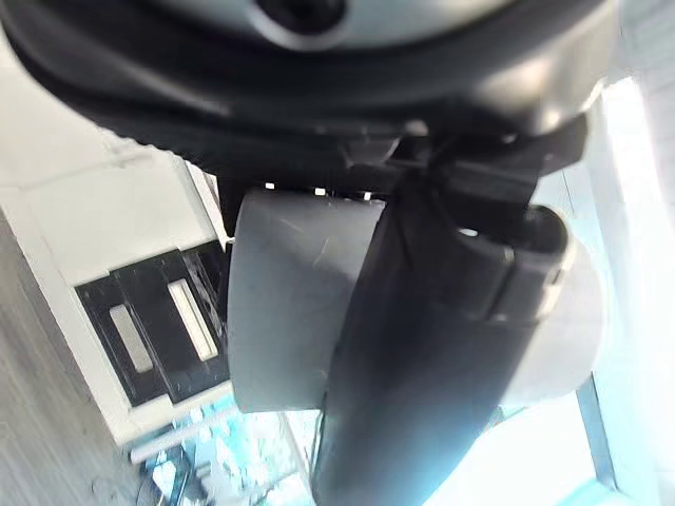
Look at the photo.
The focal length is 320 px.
Looking through the camera, point (122, 274) is about 49in away.
Measured from the camera, point (510, 276) is 2in away.
Of point (181, 361) and point (547, 385), the camera is closer to point (547, 385).
